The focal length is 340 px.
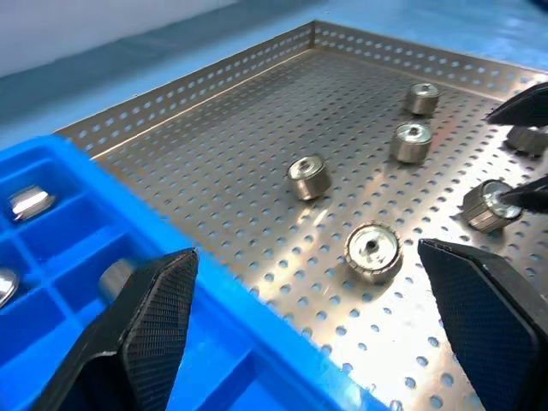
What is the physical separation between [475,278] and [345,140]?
12.57 inches

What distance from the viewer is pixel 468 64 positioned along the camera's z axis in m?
0.43

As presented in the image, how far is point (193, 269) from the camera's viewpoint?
4.02 inches

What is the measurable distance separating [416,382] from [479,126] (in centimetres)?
31.3

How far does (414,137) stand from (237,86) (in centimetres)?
26.5

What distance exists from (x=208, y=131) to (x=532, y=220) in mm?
341

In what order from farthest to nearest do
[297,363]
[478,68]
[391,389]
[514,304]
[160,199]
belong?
[478,68]
[160,199]
[391,389]
[297,363]
[514,304]

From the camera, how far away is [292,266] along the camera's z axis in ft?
0.89

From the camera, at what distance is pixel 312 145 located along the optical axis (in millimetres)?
379

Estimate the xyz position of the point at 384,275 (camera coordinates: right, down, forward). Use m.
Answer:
(0.079, 0.049, 0.244)

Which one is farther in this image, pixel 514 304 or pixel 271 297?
pixel 271 297

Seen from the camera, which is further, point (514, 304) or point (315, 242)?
point (315, 242)

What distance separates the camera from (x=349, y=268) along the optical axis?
0.875 feet

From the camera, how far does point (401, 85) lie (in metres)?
0.46

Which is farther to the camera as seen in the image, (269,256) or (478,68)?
(478,68)

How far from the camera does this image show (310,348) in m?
0.15

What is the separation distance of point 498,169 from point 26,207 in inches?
17.00

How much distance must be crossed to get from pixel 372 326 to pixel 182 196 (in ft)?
0.69

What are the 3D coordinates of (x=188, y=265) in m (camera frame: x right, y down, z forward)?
(-0.026, 0.017, 0.098)

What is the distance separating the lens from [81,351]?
0.200ft

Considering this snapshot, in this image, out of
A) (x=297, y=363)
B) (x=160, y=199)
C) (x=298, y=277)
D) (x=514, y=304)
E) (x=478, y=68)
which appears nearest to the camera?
(x=514, y=304)

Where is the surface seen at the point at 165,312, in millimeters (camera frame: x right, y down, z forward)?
(-26, 25, 79)

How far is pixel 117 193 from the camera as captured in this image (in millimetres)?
234
